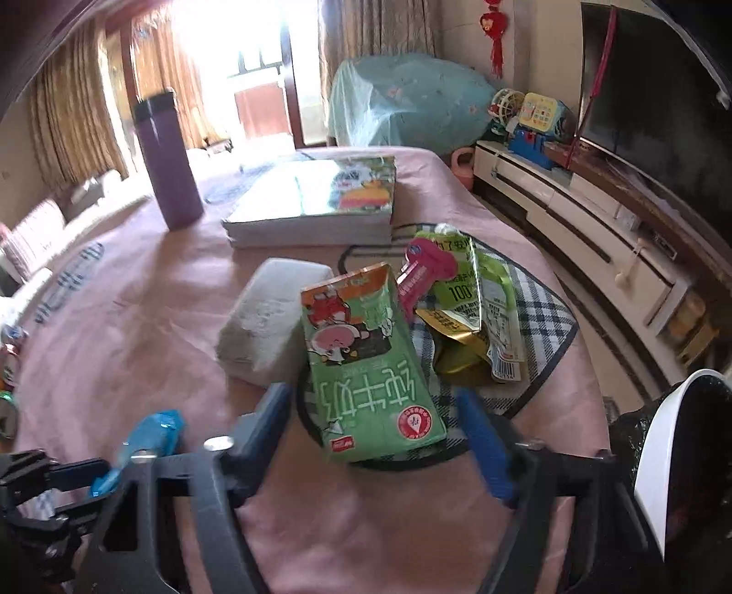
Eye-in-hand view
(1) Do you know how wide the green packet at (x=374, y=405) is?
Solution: 4.4 cm.
